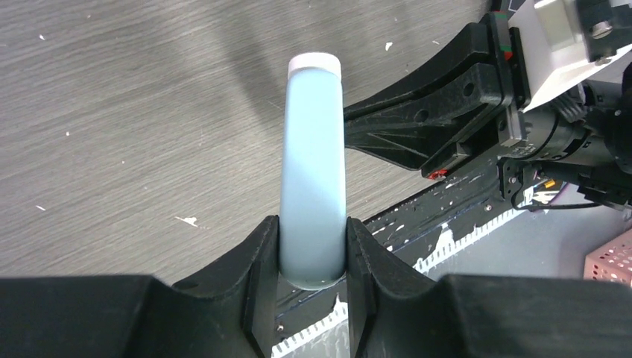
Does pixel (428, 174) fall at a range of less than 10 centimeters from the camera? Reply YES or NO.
NO
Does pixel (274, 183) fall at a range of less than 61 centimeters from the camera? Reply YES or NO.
YES
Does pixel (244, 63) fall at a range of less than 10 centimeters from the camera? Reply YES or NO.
NO
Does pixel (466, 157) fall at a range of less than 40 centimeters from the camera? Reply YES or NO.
YES
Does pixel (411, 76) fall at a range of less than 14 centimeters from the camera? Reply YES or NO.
NO
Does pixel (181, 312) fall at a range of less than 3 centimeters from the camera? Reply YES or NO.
NO
